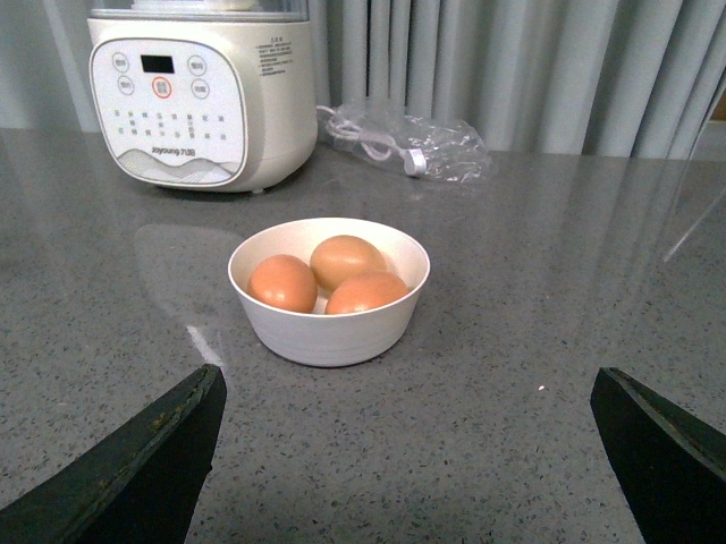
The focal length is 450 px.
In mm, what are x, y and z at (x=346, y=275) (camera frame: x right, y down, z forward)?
(-11, -1, 283)

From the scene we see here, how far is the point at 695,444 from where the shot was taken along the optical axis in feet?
0.240

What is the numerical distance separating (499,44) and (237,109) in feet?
1.335

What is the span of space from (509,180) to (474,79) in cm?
19.9

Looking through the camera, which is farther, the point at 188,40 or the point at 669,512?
the point at 188,40

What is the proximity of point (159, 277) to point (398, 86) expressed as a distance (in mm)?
462

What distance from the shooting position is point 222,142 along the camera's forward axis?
0.420 m

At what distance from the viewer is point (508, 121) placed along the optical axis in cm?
66.6

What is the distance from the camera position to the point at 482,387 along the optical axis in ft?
0.811

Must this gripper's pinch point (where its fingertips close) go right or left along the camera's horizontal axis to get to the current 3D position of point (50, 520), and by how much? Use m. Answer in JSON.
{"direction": "left", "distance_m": 0.048}

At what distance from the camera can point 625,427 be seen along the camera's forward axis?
0.291 feet

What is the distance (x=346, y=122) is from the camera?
0.645 meters

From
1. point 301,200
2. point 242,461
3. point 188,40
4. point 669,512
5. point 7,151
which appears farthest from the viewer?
point 7,151

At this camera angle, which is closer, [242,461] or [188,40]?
[242,461]

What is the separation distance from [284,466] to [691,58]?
0.708 meters

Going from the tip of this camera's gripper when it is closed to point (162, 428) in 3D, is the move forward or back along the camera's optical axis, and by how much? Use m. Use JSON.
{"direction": "back", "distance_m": 0.025}

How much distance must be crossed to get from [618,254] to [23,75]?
86.3 centimetres

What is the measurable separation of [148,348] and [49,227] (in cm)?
23.5

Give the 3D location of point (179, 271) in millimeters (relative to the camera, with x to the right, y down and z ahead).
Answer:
(-142, -5, 348)

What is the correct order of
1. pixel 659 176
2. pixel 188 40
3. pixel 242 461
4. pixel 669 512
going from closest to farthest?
pixel 669 512
pixel 242 461
pixel 188 40
pixel 659 176

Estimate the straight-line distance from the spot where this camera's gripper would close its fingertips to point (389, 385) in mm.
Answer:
151

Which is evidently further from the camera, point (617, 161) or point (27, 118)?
point (27, 118)

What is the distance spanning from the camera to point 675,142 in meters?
0.655

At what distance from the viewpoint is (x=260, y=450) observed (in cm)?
20.9

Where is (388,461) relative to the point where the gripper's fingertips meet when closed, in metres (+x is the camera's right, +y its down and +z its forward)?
(0.003, 0.061, 0.105)

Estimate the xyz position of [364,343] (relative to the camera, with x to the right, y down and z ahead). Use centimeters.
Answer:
(0.0, 3.6, 24.3)

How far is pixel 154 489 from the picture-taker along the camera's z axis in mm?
73
